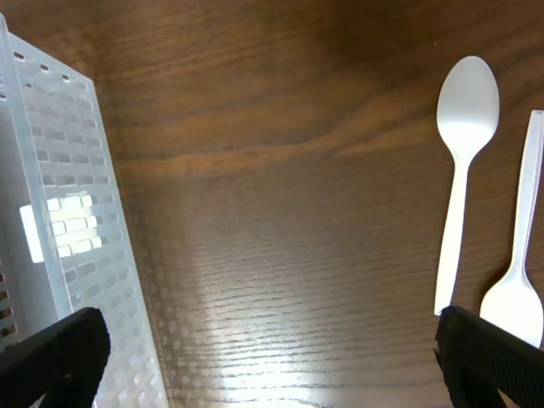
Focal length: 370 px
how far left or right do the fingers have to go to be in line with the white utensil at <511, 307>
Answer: right 6.1 inches
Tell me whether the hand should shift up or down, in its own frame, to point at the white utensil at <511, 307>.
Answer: down
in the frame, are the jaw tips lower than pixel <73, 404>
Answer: no
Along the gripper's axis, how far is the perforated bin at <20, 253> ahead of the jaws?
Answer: 6.7 inches
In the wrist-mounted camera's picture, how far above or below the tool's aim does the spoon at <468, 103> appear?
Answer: up 1.3 inches
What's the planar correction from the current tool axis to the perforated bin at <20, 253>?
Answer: left 7.6 inches / down 3.3 inches
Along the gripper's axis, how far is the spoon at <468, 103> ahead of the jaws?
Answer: 6.5 inches
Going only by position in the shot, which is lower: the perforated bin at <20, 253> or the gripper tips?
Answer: the gripper tips
